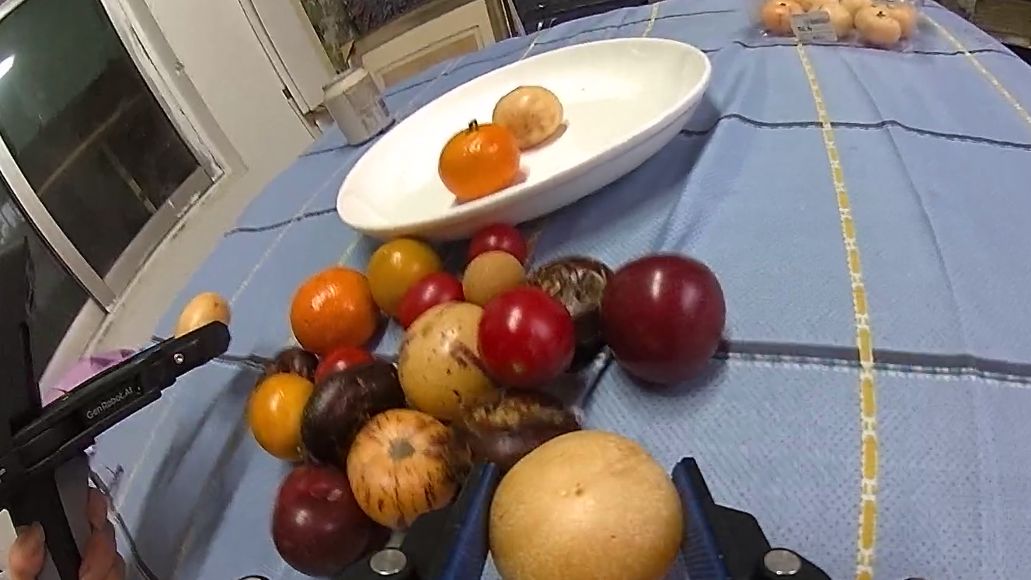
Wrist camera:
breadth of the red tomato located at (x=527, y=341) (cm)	3.0
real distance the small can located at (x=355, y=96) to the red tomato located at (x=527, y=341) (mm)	491
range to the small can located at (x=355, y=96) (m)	0.448
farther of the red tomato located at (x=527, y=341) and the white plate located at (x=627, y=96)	white plate
